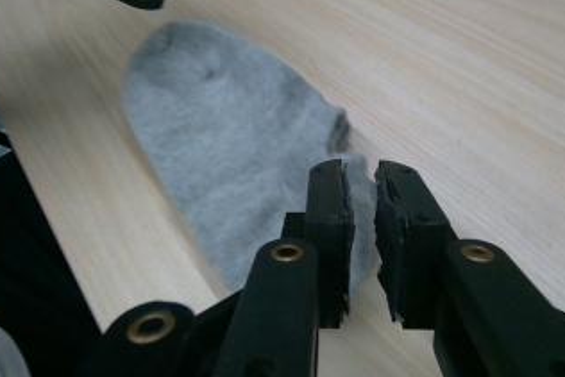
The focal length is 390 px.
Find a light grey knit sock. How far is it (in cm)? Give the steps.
Position in the image: (236, 127)
Edge pixels: (175, 203), (344, 111)
Size in the image = sqrt((344 - 175)^2 + (203 - 111)^2) = 192 px
Physical size: about 8.8 cm
Depth = focal length * physical size / size in the image = 390 * 8.8 / 192 = 17.9 cm
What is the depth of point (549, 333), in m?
0.05
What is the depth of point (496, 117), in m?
0.17
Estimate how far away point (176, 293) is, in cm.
15.8
